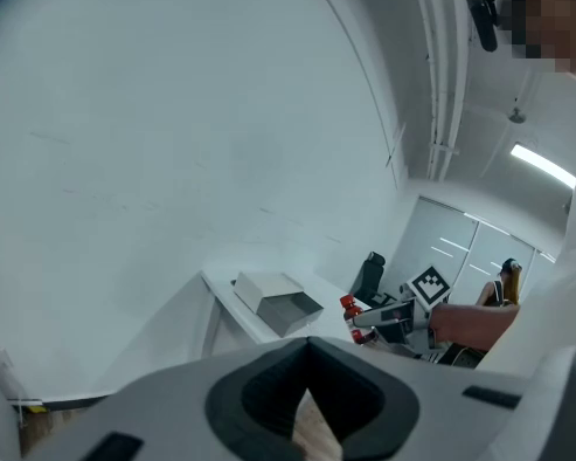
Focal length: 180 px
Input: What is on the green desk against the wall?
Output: The desk is white rather than green, and a grey and white box-like object sits on it.
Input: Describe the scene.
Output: This is a tilted, wide-angle view of an indoor room with large pale walls and a white desk. Dark gripper parts fill the bottom edge, and on the right there is a second handheld device with a black-and-white square marker, near a person. An office chair, glass panels and ceiling pipes are in the background.
Input: what is distance of pixel <207, 260> to the camera
Output: The camera is 64.1 centimeters from pixel <207, 260>.
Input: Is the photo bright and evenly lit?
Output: No, it is rather dim with a cool bluish tint, despite a bright ceiling light on the right.
Input: Which of pixel <396, 236> and pixel <200, 201> is the camera farther from?
Output: Pixel <396, 236> is more distant.
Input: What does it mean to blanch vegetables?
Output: Boil briefly, then chill in ice water.
Input: Does pixel <445, 126> appear deeper in the image than the bottle at <349, 303>? Return a boolean.
Output: true
